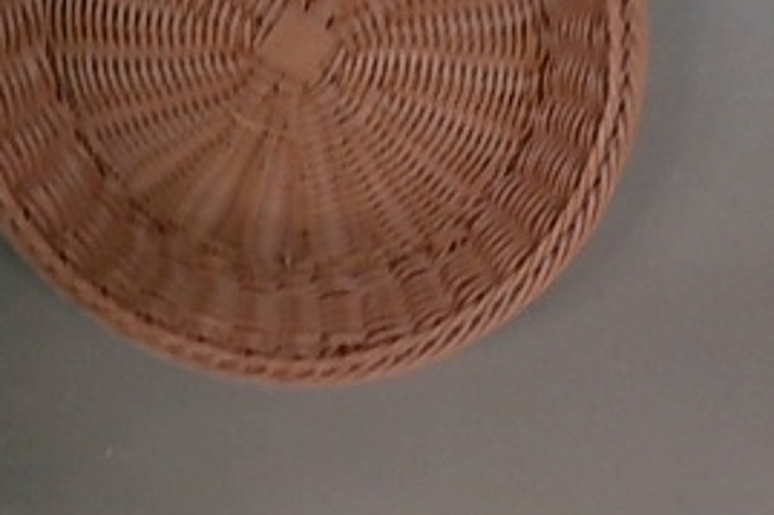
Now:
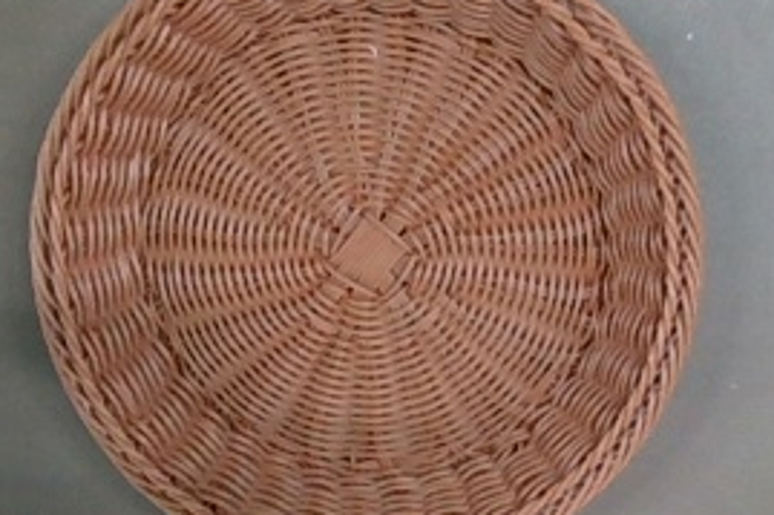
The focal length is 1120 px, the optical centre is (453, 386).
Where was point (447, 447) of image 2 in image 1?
[383, 246]
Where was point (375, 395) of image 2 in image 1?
[308, 195]
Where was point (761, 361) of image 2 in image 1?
[704, 152]
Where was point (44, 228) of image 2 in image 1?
out of view
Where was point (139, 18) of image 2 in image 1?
out of view
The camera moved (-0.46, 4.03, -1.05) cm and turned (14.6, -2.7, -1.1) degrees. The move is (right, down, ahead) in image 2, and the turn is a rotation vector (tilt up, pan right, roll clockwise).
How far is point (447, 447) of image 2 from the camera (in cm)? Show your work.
Match in image 1: (383, 246)
Lens distortion: small
Without the rotation = (383, 246) rotated by (-14.6, 2.7, 1.1) degrees = (436, 532)
Shift in y = 532 - 447 = 85 px
Pixels from centre = 532 - 386 = 146 px
Depth = (focal length · move down - pixels from centre · move ahead) / shift = (1120 · 4.03 - 146 · (-1.05)) / 85 = (4513.6 - (-153.3)) / 85 = 4666.9 / 85 = 54.9 cm
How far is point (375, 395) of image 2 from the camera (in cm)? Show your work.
Match in image 1: (308, 195)
Lens distortion: small
Without the rotation = (308, 195) rotated by (-14.6, 2.7, 1.1) degrees = (364, 481)
Shift in y = 481 - 395 = 86 px
Pixels from centre = 481 - 386 = 95 px
Depth = (focal length · move down - pixels from centre · move ahead) / shift = (1120 · 4.03 - 95 · (-1.05)) / 86 = (4513.6 - (-99.75)) / 86 = 4613.35 / 86 = 53.6 cm
